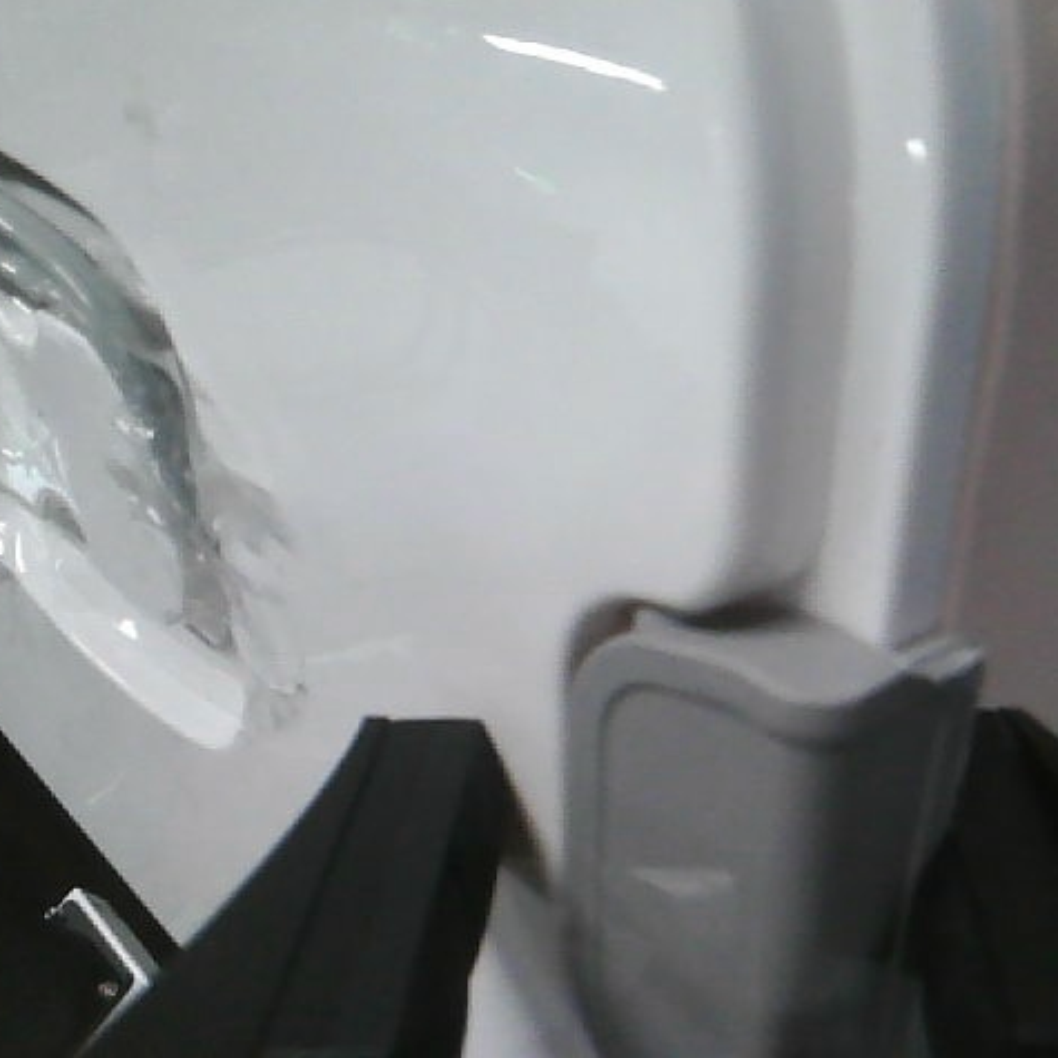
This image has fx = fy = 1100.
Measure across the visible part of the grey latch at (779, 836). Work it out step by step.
Actual size ≈ 3.3 cm
Edges: (563, 831), (935, 840)
Size in the image = sqrt((935 - 563)^2 + (840 - 831)^2) = 372 px
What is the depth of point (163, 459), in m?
0.14
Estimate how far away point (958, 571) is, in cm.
8.8
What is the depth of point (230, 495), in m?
0.13
